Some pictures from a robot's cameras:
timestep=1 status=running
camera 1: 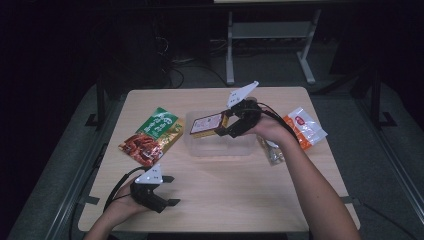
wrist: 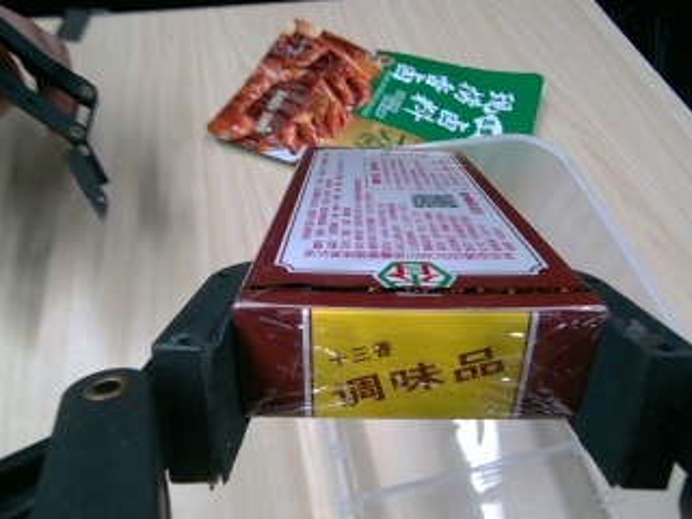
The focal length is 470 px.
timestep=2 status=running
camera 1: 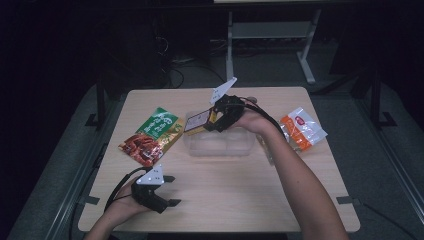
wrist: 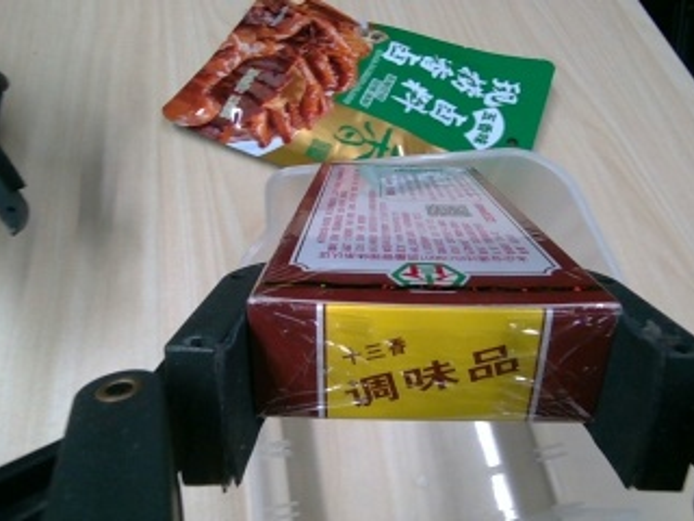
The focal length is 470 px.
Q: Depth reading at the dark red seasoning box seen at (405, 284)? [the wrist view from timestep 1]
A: 7.8 cm
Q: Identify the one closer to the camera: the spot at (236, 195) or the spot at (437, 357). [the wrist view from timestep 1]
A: the spot at (437, 357)
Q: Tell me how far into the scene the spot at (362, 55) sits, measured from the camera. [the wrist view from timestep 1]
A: 40.1 cm
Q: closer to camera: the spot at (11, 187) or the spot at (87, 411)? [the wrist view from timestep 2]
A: the spot at (87, 411)
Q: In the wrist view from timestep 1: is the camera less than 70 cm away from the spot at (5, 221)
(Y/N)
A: Y
